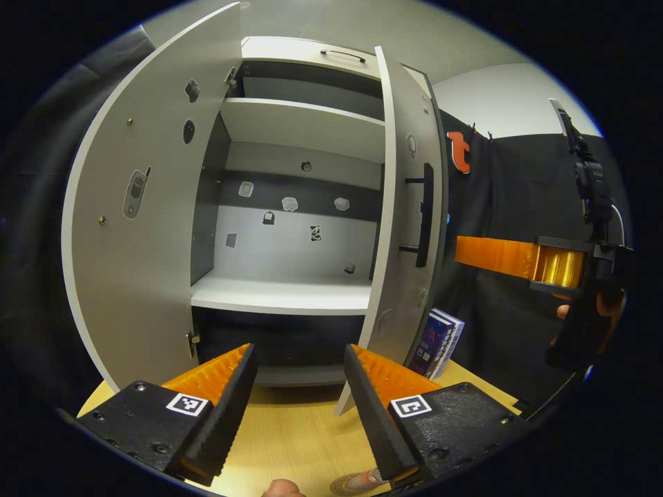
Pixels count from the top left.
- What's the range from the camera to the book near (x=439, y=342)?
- That's 44.1 cm.
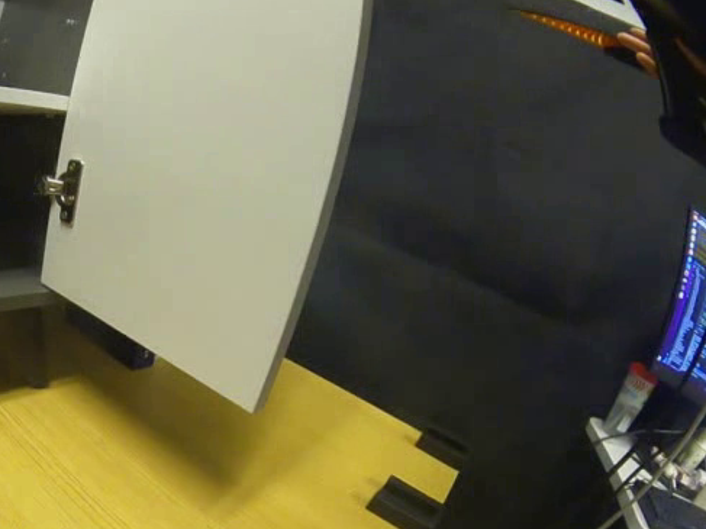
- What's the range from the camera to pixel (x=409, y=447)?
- That's 55.4 cm.
